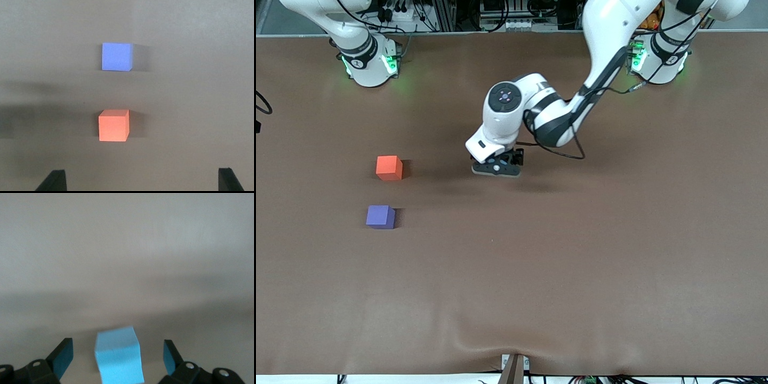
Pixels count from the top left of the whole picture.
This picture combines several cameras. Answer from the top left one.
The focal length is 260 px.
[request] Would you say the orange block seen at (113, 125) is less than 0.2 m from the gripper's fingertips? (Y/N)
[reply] N.
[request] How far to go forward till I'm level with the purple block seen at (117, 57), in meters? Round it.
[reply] 0.41 m.
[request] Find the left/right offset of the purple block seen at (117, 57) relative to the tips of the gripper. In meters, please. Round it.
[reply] Left: 0.08 m.
